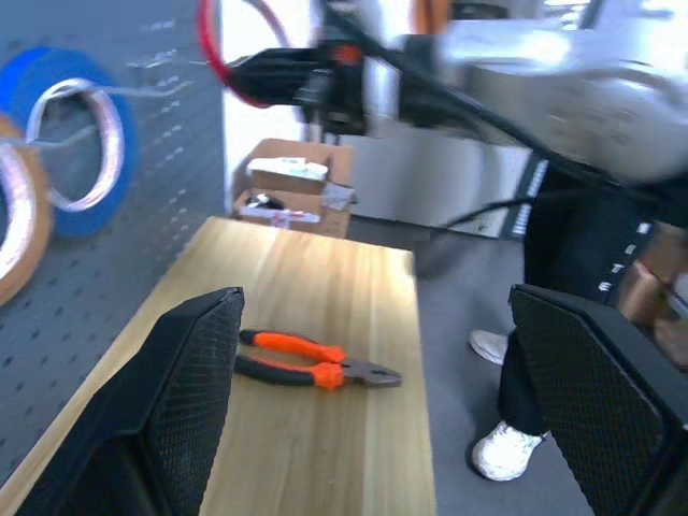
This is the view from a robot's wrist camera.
Can you tell if the spot at (x=599, y=421) is closer to the camera than the cardboard box at (x=284, y=185)?
A: No B: Yes
B: Yes

Can you tell if the spot at (x=321, y=260) is closer to the camera than the spot at (x=329, y=421)?
A: No B: Yes
A: No

Can you tell if the spot at (x=655, y=349) is closer to the camera than the spot at (x=278, y=219)?
A: No B: Yes
B: Yes

Can you tell if the spot at (x=417, y=412) is closer to the camera than the spot at (x=215, y=355)?
A: No B: Yes
A: No

